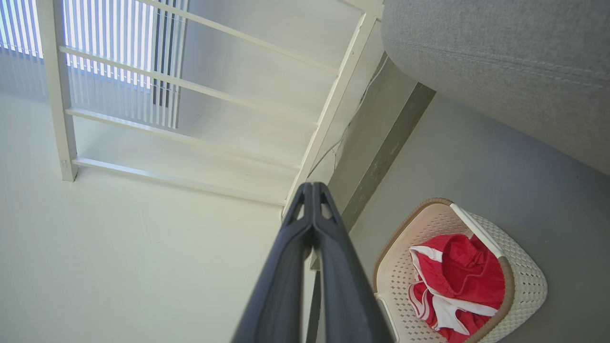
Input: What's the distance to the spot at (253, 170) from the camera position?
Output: The spot at (253, 170) sits about 42.0 inches away.
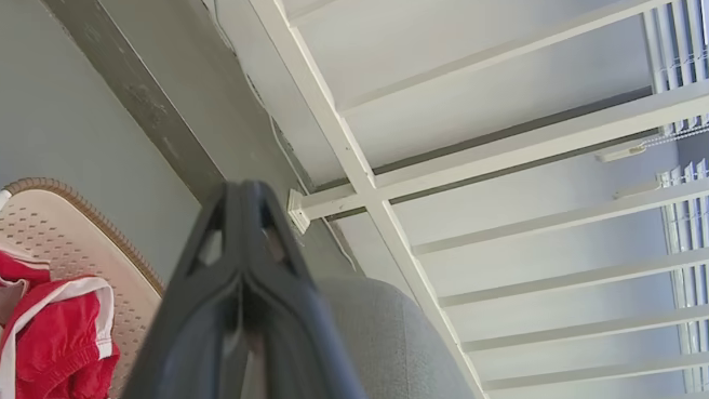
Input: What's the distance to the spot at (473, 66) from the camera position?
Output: The spot at (473, 66) sits about 35.7 inches away.
